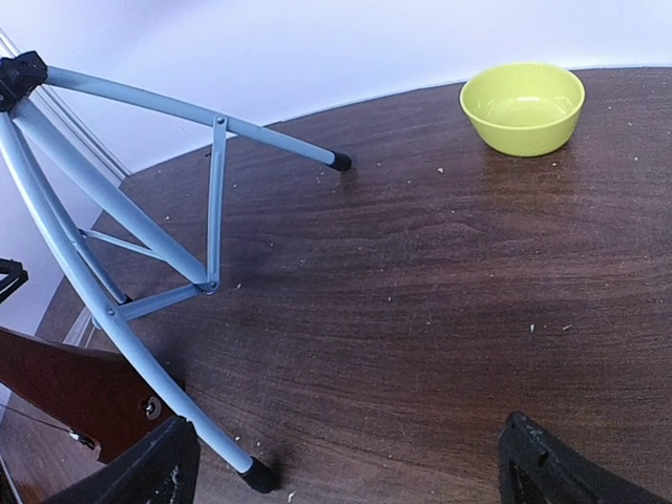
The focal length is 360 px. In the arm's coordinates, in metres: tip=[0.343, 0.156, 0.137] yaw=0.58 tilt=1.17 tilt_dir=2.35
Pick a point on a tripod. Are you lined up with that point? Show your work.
Tripod: at (70, 256)
Where the gripper would land if it went straight down: (435, 468)
Gap right in the image ≈ -0.143 m
Gap up in the image ≈ 0.082 m
Image right, in the arm's axes = (cos(yaw), sin(yaw)) = (cos(0.58), sin(0.58)) = (0.836, 0.548)
Image up, in the arm's axes = (-sin(yaw), cos(yaw)) = (-0.548, 0.836)
Move = gap right · image right + gap up · image up = -0.143 · (0.836, 0.548) + 0.082 · (-0.548, 0.836) = (-0.164, -0.010) m
New position = tip + move = (0.343, 0.156) + (-0.164, -0.010) = (0.179, 0.146) m
Length of the move = √((-0.164)² + (-0.010)²) = 0.164 m
Lined up (within 0.02 m)? 0.164 ≥ 0.02, so no
